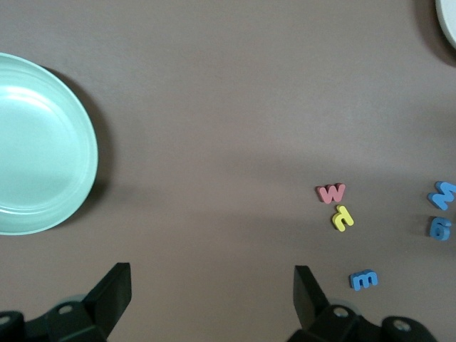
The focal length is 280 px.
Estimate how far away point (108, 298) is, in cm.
12.3
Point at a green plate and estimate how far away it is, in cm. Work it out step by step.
Pixel: (48, 140)
Edge pixels: (48, 72), (48, 228)
Size in the image = 228 - 72 = 156 px
Real size ~ 17.4 cm
Depth = focal length * real size / size in the image = 280 * 17.4 / 156 = 31.2 cm
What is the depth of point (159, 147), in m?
0.339
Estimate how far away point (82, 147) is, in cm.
32.1
